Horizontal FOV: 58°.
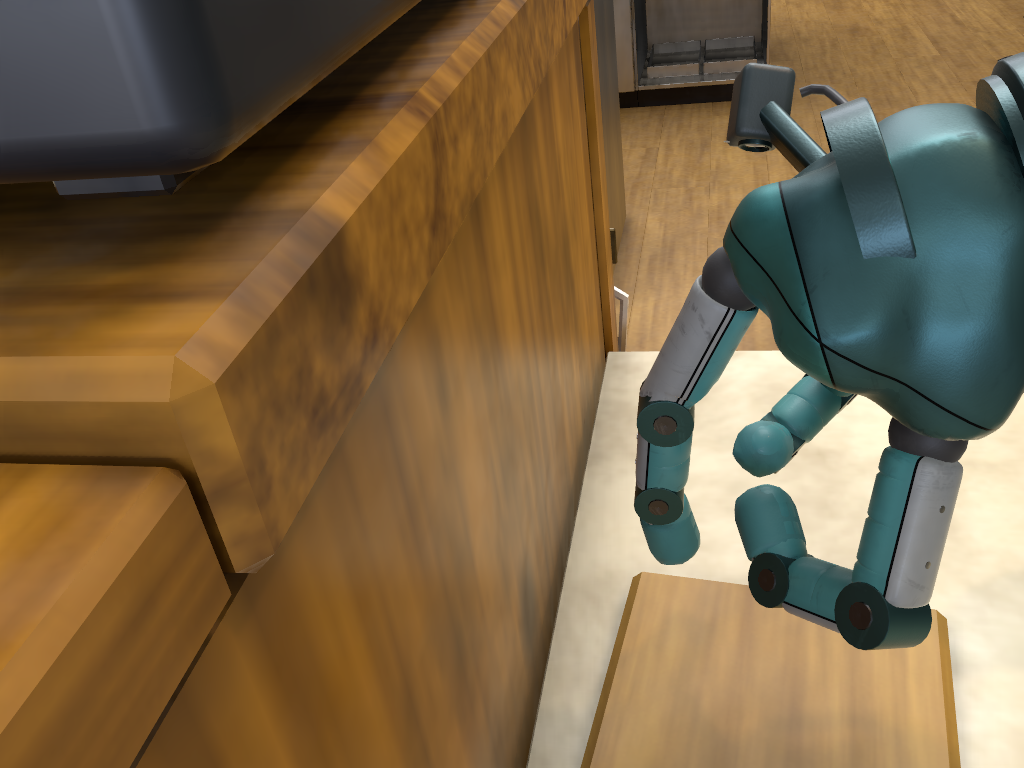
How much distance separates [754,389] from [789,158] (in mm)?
305

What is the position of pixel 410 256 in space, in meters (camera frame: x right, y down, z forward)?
(-0.025, -0.031, 0.228)

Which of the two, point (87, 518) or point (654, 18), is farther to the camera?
point (654, 18)

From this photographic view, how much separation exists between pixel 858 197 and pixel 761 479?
1.023 ft

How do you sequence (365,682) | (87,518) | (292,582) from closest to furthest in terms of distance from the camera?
(87,518), (292,582), (365,682)

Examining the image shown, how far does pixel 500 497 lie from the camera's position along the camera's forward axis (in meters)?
0.362

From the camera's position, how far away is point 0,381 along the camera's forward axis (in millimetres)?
144

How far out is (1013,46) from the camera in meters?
4.147

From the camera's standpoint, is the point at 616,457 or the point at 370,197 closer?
the point at 370,197

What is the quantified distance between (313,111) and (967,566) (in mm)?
374

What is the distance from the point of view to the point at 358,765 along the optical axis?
0.221 meters

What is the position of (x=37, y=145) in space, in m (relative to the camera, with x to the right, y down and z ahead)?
(-0.084, -0.042, 0.164)

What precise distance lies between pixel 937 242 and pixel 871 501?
0.073 m

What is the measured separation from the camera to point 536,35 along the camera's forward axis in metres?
0.380

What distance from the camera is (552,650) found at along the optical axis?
1.423ft

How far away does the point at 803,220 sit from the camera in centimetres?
23.8

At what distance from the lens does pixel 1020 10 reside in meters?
4.637

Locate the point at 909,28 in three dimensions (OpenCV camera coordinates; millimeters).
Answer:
(1982, -1773, 4611)

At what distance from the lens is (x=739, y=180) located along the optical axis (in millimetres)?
3232

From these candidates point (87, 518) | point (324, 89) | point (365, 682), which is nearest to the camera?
point (87, 518)

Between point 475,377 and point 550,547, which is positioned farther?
point 550,547

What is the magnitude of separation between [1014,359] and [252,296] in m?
0.182

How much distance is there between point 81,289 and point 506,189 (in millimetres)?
229
